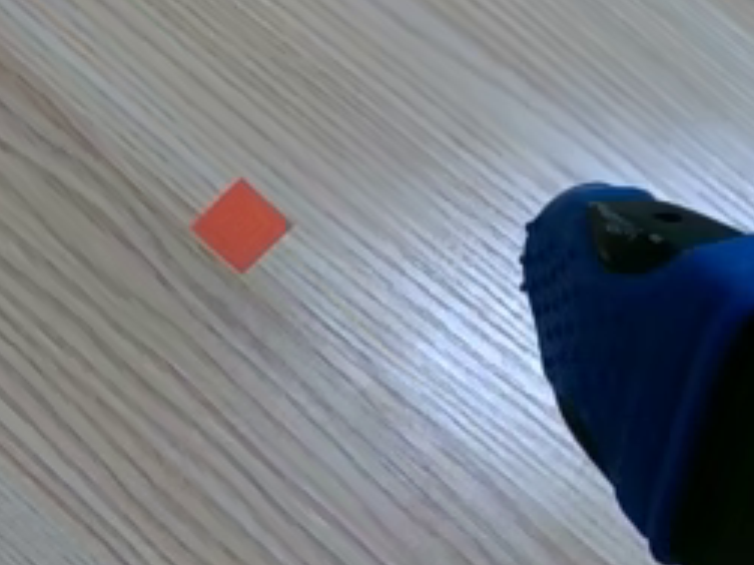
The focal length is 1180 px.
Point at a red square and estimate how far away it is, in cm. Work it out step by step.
Position in the image: (241, 223)
Endpoints: (214, 200), (267, 253)
Size in the image = sqrt((267 - 214)**2 + (253 - 200)**2) = 75 px
Actual size ~ 2.0 cm
Distance = focal length * actual size / size in the image = 1180 * 2.0 / 75 = 31.5 cm
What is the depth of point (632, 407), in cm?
9.9
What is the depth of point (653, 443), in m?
0.10
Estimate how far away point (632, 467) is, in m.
0.10
